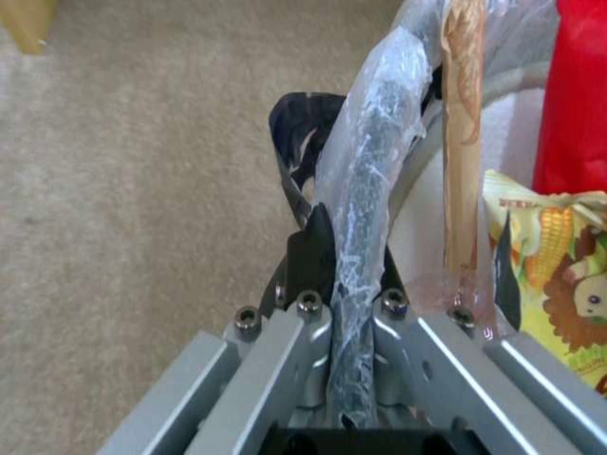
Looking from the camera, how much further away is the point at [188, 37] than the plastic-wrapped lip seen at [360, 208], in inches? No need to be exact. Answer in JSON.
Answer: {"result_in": 18}
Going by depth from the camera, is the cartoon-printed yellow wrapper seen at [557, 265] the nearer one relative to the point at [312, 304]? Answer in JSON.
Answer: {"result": false}
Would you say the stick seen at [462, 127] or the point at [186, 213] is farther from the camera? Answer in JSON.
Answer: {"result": "point at [186, 213]"}
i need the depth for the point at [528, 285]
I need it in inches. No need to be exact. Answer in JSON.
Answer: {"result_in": 5}
